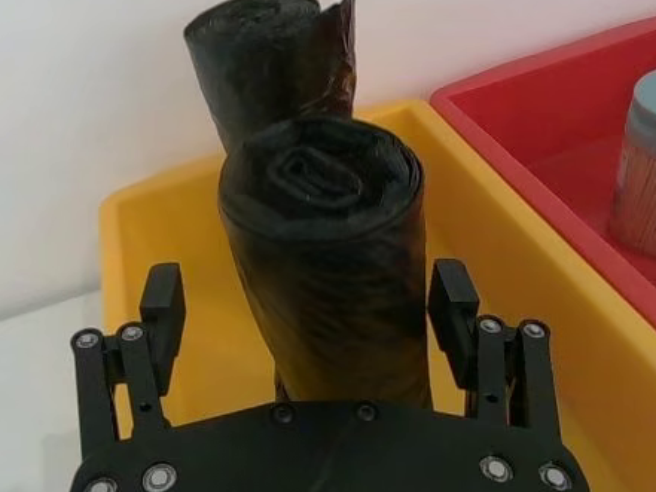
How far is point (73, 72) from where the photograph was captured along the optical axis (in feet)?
0.937

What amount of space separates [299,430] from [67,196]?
0.267 metres

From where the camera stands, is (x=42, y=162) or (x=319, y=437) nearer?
(x=319, y=437)

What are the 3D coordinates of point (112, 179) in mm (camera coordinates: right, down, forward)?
(-126, -39, 334)

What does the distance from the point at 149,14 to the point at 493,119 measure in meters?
0.215

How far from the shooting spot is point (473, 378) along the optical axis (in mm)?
151

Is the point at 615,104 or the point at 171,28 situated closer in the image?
the point at 171,28

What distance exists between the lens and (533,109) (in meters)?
0.374

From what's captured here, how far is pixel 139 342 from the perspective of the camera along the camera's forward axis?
0.148 metres

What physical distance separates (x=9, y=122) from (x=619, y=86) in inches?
14.50

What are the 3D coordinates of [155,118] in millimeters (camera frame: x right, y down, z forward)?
(-96, -71, 319)

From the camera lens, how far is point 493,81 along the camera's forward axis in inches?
14.19

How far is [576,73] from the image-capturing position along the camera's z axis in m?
0.370

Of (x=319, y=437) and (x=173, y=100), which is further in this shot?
(x=173, y=100)

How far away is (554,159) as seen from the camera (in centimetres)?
39.7

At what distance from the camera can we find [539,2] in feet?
1.175

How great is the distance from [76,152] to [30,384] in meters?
0.132

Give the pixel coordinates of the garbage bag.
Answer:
[323, 248]
